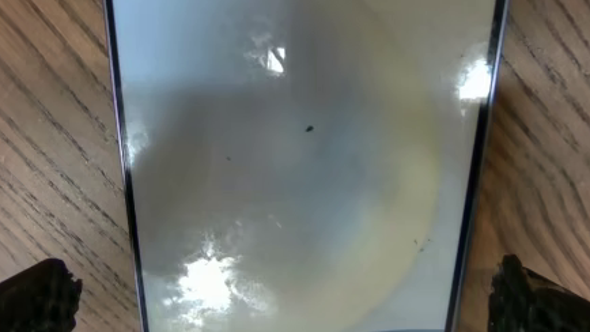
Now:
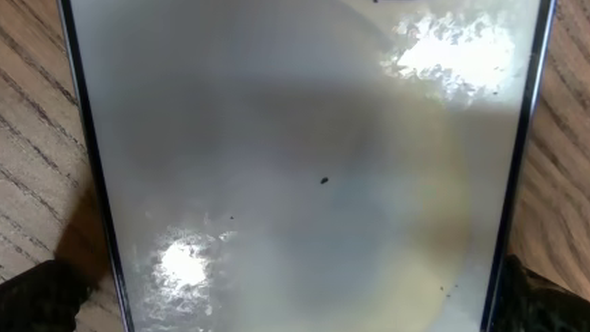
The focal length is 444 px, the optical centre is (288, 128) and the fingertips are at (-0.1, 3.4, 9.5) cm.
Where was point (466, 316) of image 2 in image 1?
[439, 272]
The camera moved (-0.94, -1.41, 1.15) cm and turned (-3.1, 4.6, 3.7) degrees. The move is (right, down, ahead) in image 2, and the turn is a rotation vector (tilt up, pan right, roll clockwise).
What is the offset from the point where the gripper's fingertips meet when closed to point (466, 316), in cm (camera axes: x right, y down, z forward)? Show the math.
In image 1: (439, 272)
Lens distortion: small
Without the rotation = (439, 272) rotated by (3.1, -4.6, -3.7) degrees = (406, 234)
Shift in y = 234 − 316 = -82 px
Pixels from centre = 234 − 128 = 106 px
Depth = (focal length × move down − pixels from centre × move ahead) ÷ shift = (444 × (-1.41) − 106 × 1.15) ÷ (-82) = (-626.04 − 121.9) ÷ (-82) = -747.94 ÷ (-82) = 9.1 cm
Right of the camera = (x − centre x) × depth ÷ focal length = (466 − 288) × 9.1 ÷ 444 = 3.6 cm
Down from the camera = (y − centre y) × depth ÷ focal length = (316 − 128) × 9.1 ÷ 444 = 3.9 cm
From the fingertips = (right, down, depth) − fingertips = (3.6, 3.9, 9.1) − (-0.1, 3.4, 9.5) = (3.7, 0.5, -0.4) cm
Between the fingers? maybe
